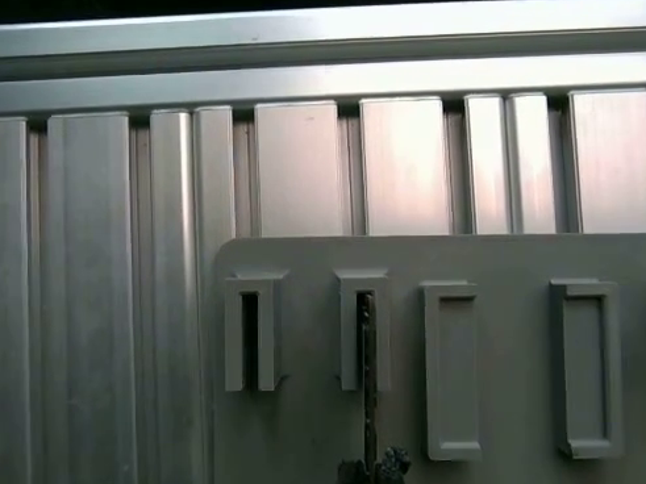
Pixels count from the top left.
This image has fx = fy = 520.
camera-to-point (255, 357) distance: 17.6 centimetres
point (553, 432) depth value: 18.2 centimetres
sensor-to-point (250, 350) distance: 17.2 centimetres
